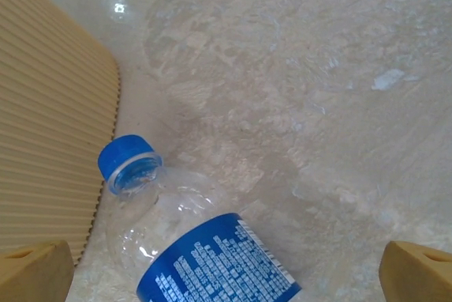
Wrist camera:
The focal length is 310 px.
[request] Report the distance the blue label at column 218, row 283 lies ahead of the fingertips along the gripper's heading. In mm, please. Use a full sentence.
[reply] Only counting the approach direction, the blue label at column 218, row 283 is forward of the fingertip plane by 7 mm.
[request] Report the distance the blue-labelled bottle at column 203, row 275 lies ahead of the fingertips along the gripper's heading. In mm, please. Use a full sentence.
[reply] Only counting the approach direction, the blue-labelled bottle at column 203, row 275 is forward of the fingertip plane by 9 mm.
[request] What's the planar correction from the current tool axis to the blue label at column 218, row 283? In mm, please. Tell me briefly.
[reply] Shift 3 mm left and 22 mm down.
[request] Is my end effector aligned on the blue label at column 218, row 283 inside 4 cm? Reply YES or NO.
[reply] YES
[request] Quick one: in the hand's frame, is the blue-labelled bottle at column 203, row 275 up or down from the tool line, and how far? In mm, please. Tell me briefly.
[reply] It's 20 mm down.
